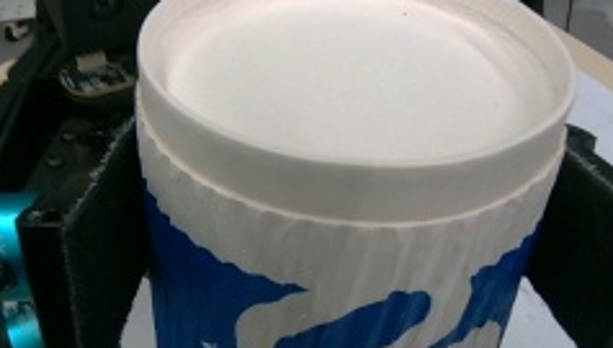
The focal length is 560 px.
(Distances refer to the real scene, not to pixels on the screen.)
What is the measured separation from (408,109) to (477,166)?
15 mm

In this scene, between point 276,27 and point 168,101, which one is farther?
point 276,27

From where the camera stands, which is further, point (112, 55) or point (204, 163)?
point (112, 55)

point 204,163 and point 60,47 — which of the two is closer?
point 204,163

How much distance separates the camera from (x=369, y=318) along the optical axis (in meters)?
0.072

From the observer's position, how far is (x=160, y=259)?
0.082 metres

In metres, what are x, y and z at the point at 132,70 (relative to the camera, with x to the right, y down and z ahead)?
(-0.052, -0.031, 0.165)

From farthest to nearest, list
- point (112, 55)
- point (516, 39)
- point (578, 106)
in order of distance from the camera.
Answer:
point (578, 106)
point (112, 55)
point (516, 39)

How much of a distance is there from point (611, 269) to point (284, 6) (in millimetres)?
63

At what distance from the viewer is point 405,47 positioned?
87mm

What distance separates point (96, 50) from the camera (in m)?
0.162

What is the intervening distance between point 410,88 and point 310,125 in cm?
1.7

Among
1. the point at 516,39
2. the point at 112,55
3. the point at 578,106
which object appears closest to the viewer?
the point at 516,39

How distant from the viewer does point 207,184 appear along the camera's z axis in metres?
0.067

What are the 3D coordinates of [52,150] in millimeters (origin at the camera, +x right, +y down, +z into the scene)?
(-71, -6, 154)

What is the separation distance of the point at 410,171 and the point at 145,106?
0.118 feet

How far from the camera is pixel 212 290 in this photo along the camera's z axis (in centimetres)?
7.5

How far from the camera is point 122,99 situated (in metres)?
0.161

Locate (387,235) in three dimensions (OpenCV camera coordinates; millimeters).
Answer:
(9, 7, 65)

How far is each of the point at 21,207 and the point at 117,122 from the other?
0.083 metres

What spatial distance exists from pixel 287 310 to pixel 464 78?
0.041 m

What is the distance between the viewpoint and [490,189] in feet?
0.222

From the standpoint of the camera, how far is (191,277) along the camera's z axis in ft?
0.250
